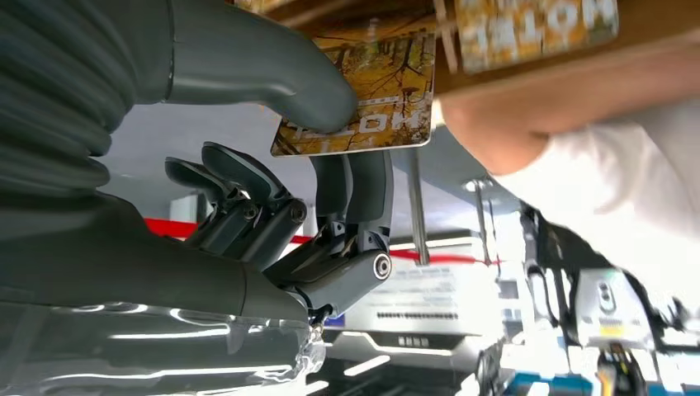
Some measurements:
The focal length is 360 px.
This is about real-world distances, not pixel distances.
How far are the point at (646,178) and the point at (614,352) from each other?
Approximately 59 in
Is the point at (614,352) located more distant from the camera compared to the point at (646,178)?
Yes
